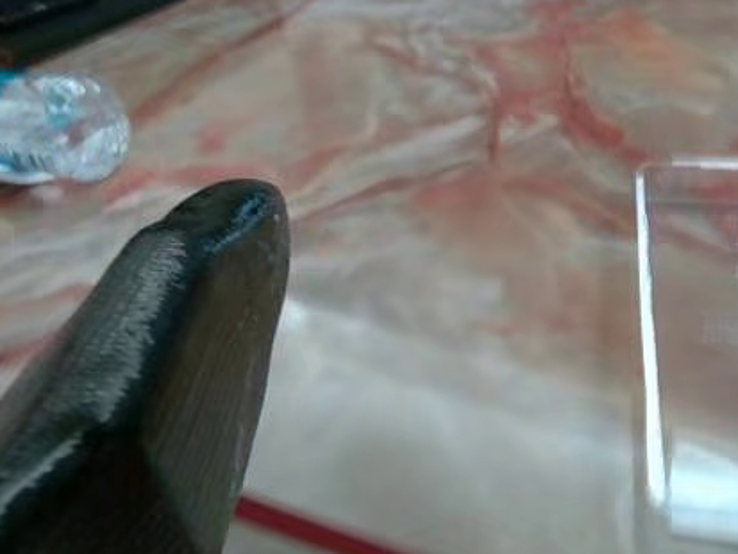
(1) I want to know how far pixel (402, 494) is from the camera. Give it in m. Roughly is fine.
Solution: 0.20 m
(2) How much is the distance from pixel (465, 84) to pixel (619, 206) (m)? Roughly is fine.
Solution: 0.17 m
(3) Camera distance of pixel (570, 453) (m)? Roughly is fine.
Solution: 0.20 m
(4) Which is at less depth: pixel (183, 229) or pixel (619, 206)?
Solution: pixel (183, 229)
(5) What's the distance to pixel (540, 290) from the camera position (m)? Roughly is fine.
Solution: 0.26 m
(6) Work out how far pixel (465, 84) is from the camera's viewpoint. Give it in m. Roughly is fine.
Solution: 0.43 m
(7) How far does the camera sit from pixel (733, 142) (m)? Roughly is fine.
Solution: 0.33 m
